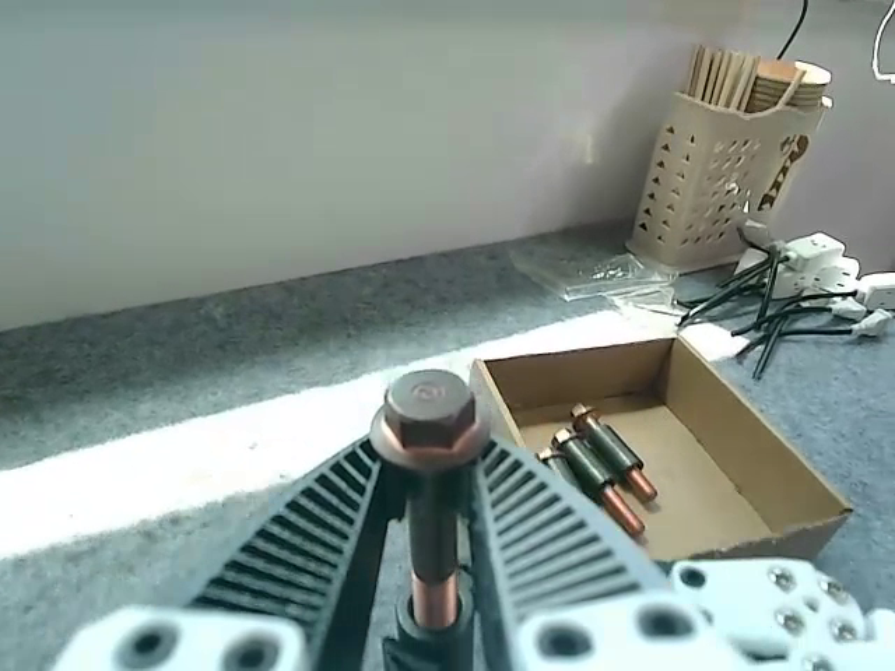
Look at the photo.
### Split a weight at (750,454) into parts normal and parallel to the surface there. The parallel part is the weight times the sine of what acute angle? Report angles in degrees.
89

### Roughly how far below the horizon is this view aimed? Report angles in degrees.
36

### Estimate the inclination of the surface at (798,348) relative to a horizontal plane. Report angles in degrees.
0

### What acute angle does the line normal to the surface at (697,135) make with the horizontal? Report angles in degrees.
1

